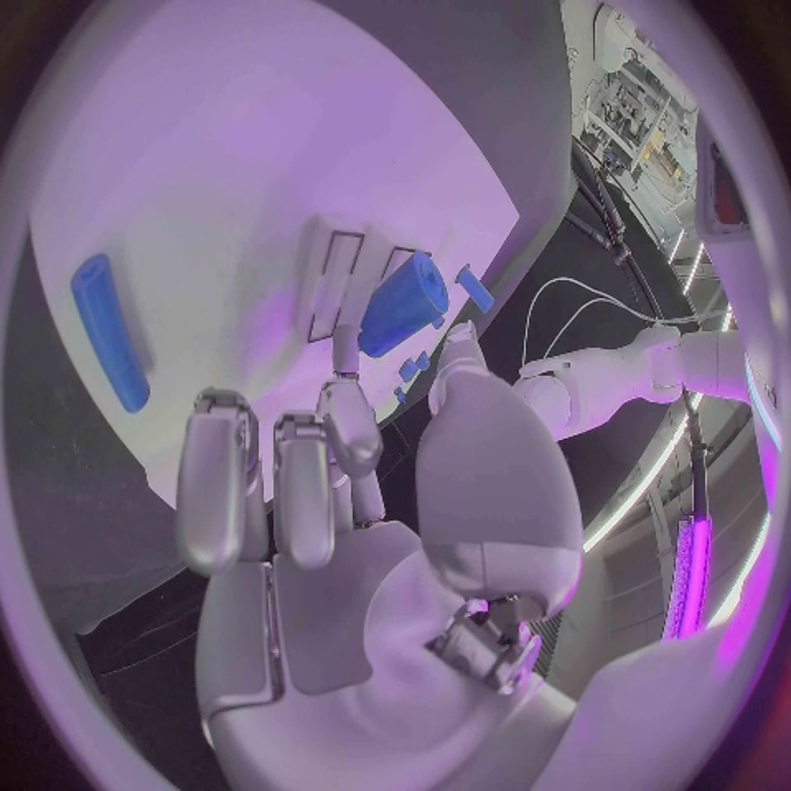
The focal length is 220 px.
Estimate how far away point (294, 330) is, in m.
0.121
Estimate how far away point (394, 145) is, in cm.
8.0
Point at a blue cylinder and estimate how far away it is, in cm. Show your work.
Pixel: (402, 304)
Edge pixels: (380, 289), (420, 328)
Apparent span = √((420 − 380)² + (328 − 289)²) = 56 px
Actual span ≈ 2.9 cm
Depth = focal length × actual span / apparent span = 220 × 2.9 / 56 = 11.4 cm
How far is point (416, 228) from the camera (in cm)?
13.0
